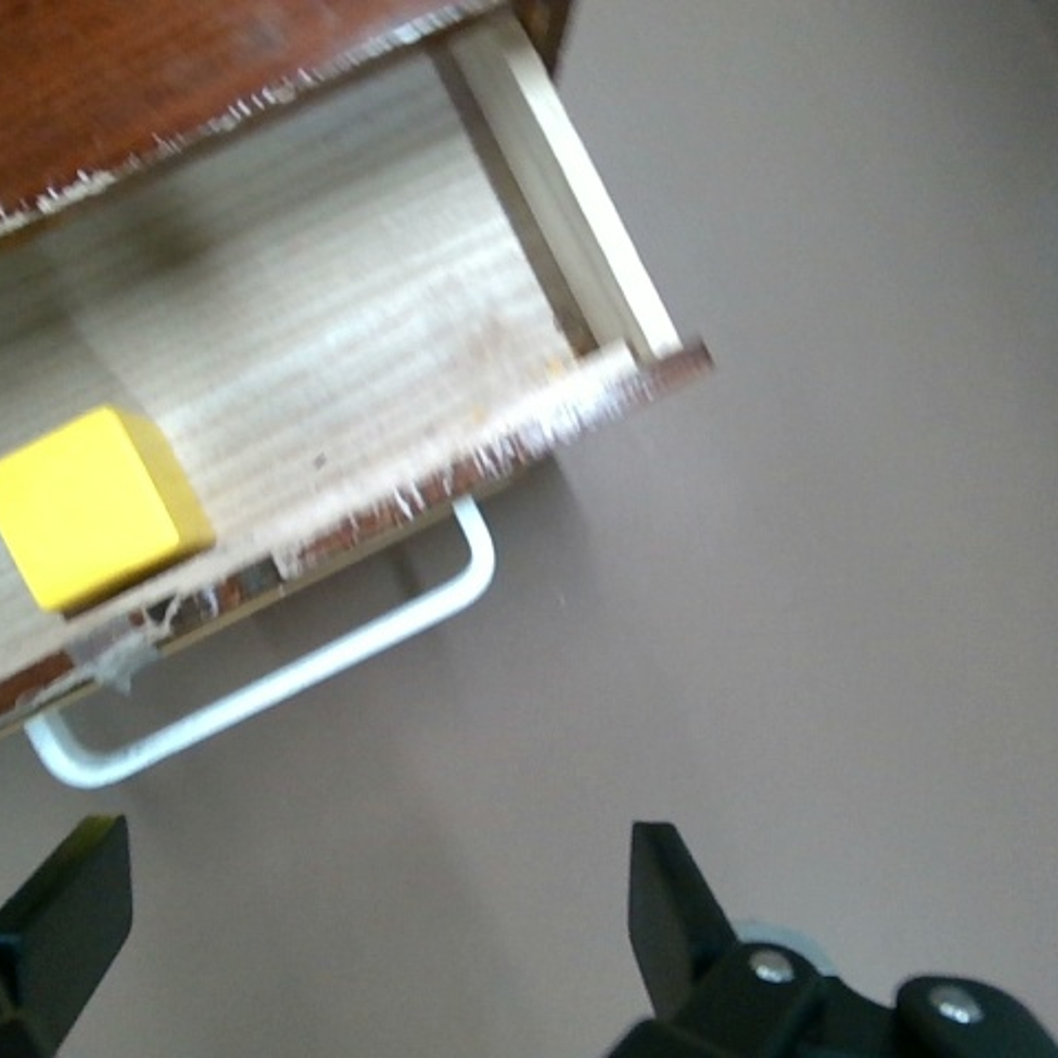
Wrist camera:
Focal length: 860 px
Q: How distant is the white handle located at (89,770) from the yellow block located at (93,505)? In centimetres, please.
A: 8.9 cm
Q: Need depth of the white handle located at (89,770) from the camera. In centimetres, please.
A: 28.1 cm
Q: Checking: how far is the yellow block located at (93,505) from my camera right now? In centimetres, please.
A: 26.5 cm
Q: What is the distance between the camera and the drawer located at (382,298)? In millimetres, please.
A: 315 mm
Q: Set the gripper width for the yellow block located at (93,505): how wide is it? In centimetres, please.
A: 6.0 cm
